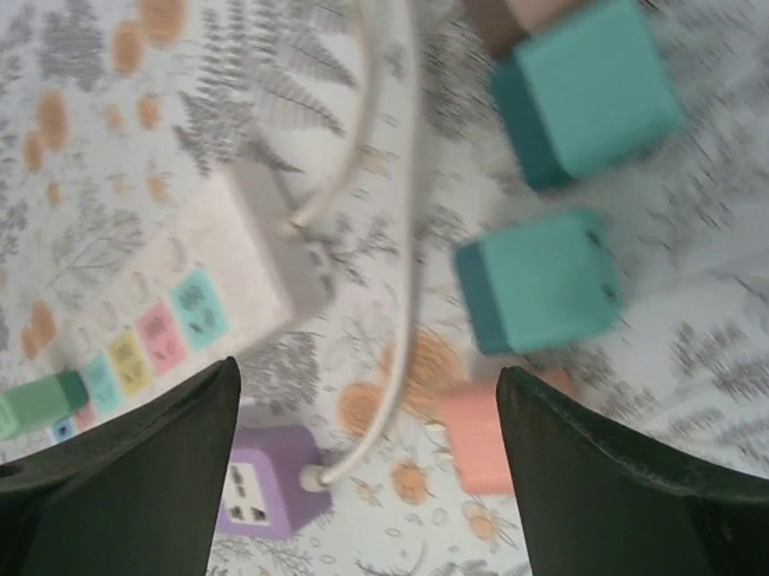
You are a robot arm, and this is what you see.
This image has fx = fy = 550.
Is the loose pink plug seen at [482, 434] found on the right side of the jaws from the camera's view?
Yes.
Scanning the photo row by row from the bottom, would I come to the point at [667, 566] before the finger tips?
Yes.
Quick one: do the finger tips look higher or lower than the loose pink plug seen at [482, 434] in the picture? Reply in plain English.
The finger tips are higher in the picture.
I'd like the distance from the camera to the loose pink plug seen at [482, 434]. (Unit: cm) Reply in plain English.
It's roughly 19.3 cm from the lens.
